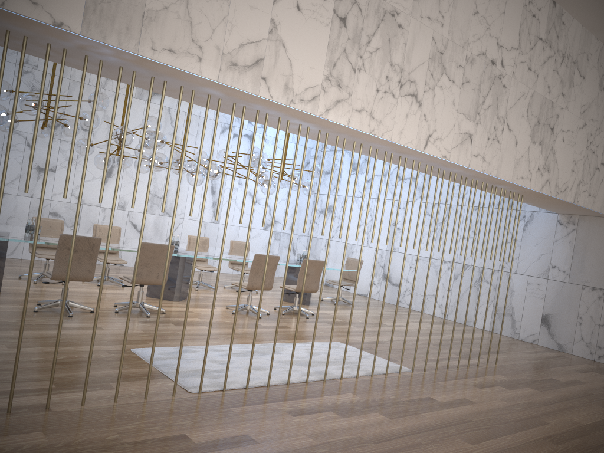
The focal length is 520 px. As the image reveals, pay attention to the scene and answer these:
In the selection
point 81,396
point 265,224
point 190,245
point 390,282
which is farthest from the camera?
point 265,224

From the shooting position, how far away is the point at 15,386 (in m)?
3.96

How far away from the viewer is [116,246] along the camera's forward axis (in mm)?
7336

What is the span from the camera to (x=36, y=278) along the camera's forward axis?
27.0ft

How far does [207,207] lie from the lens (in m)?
13.0

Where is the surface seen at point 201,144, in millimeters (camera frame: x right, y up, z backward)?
(-803, 657, -4178)

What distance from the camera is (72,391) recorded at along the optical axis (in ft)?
13.2

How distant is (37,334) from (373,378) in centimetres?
356

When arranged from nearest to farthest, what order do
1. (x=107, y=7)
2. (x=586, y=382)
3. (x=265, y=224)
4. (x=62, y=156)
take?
(x=107, y=7)
(x=586, y=382)
(x=62, y=156)
(x=265, y=224)

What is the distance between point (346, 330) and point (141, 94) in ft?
23.4

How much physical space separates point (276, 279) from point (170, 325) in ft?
24.1

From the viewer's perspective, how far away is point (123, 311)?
7.15 meters

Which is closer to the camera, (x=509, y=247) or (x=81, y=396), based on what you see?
(x=81, y=396)

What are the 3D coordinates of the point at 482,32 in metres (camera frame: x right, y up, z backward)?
(2.06, 2.22, -5.98)

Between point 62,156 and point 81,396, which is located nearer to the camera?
point 81,396

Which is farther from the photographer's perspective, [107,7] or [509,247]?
[509,247]

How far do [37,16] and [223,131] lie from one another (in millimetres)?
10023

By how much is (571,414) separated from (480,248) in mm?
5693

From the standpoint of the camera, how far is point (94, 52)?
3631 mm

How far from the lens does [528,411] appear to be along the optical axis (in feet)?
17.7

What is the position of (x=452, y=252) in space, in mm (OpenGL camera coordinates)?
(3297, -561, -11443)

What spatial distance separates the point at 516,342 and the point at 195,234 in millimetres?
7571

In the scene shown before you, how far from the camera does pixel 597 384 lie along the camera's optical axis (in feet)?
23.7
